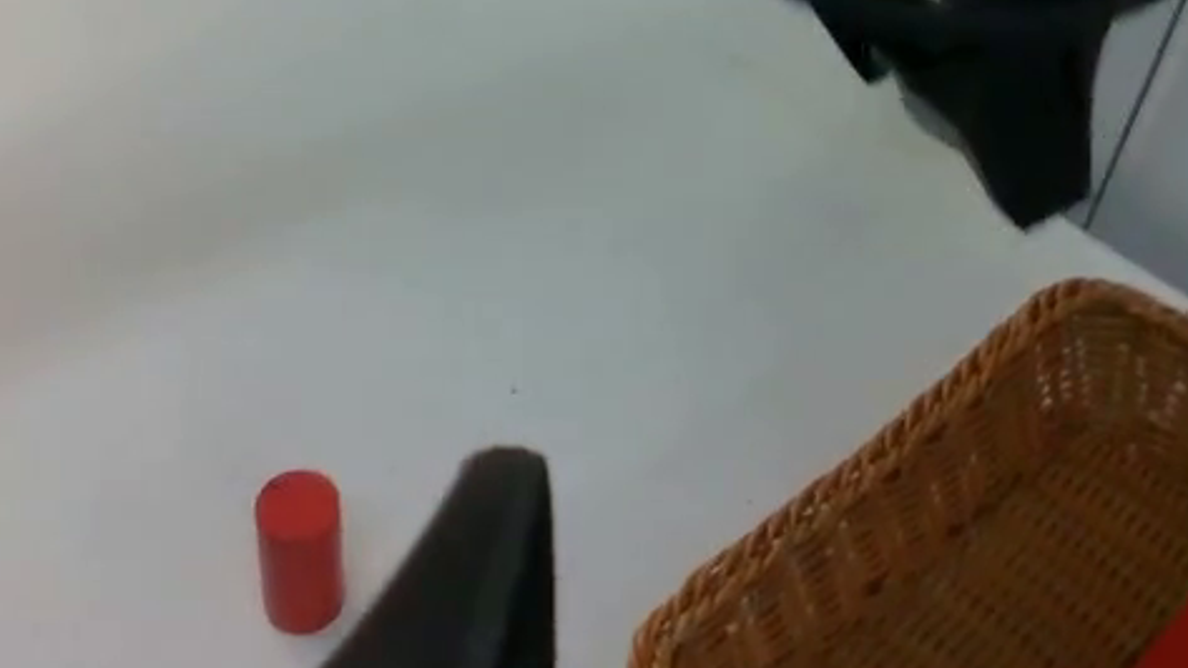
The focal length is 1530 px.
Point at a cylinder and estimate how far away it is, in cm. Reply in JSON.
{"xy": [297, 551], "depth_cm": 51.7}
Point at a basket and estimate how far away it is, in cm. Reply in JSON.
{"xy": [925, 501], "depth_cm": 58.1}
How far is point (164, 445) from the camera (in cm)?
60.8
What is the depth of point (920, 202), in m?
0.76
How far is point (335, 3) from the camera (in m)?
0.83
